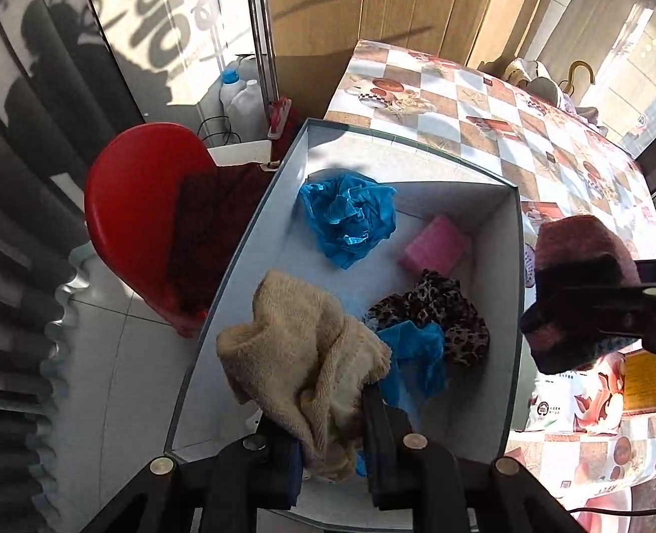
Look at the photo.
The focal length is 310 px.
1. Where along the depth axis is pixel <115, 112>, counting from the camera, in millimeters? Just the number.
773
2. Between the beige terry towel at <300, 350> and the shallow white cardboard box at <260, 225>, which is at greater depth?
shallow white cardboard box
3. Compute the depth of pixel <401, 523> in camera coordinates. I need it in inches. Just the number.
5
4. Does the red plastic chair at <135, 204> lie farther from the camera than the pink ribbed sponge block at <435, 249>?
Yes
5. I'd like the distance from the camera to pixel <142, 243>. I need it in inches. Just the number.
19
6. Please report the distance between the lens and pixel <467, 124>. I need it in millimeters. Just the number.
418
